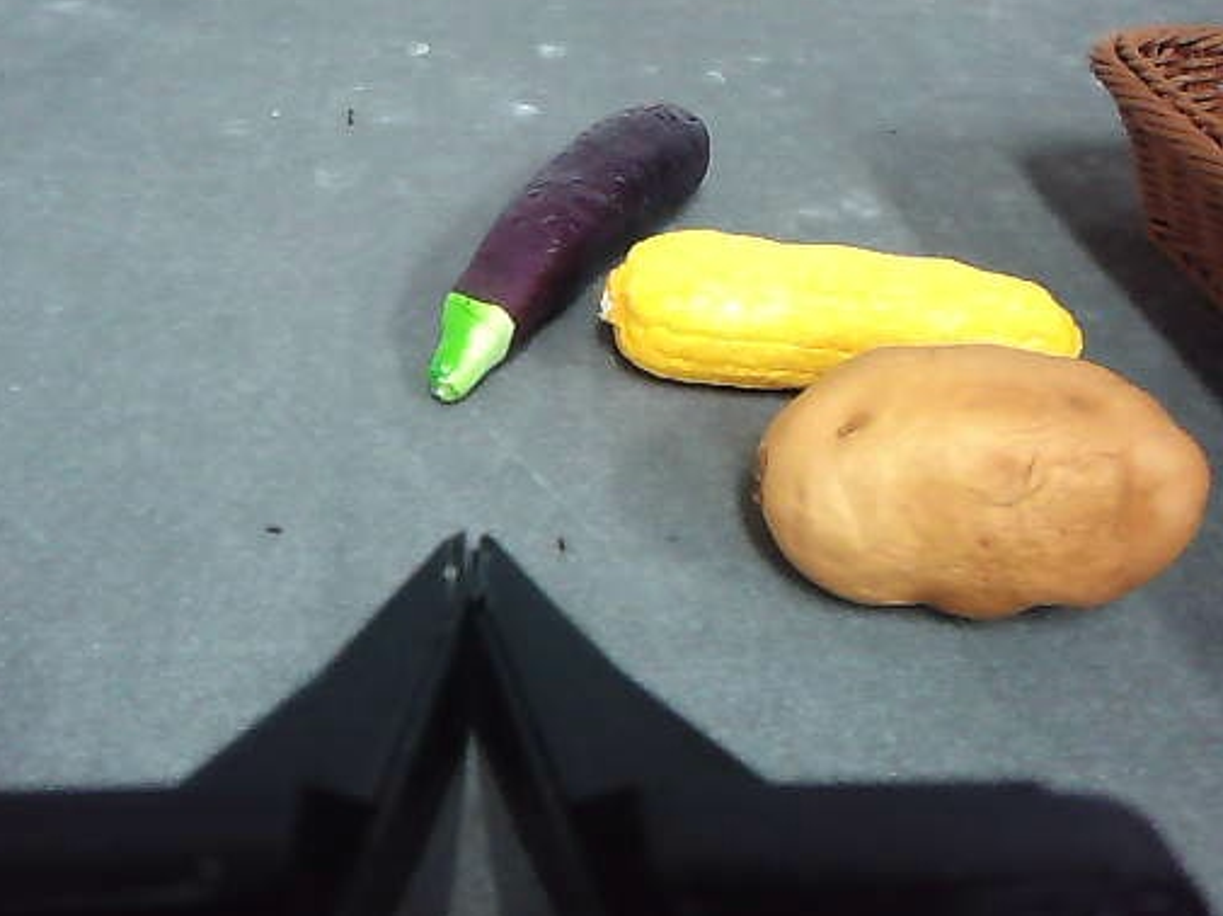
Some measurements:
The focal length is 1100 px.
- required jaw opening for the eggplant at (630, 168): 3 centimeters
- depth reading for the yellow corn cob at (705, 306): 30 centimeters
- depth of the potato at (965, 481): 23 centimeters
